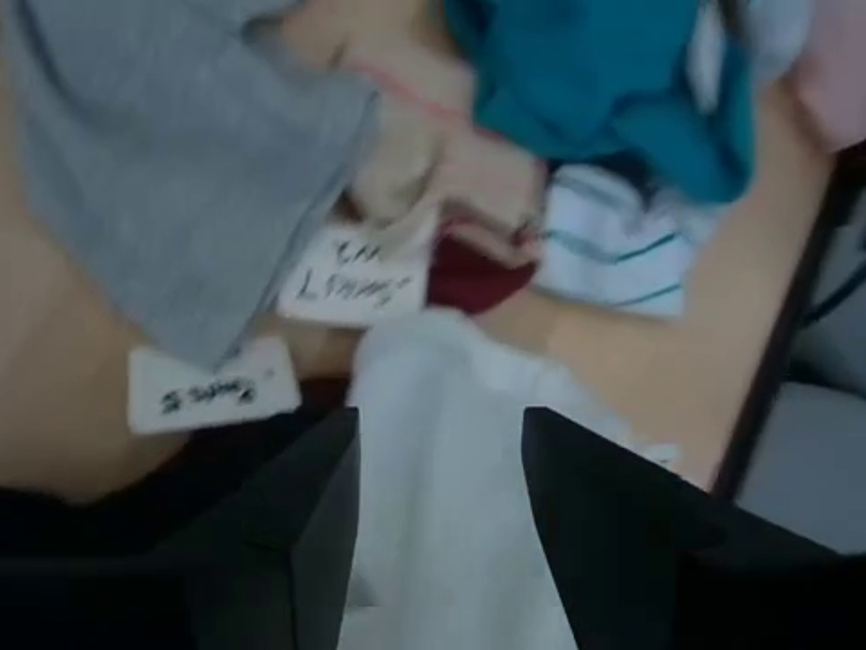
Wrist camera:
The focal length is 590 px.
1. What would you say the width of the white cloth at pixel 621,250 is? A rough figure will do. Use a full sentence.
The breadth of the white cloth at pixel 621,250 is about 5 cm.
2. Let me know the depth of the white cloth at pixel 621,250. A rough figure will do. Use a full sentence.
The estimated depth of the white cloth at pixel 621,250 from the camera is 24 cm.
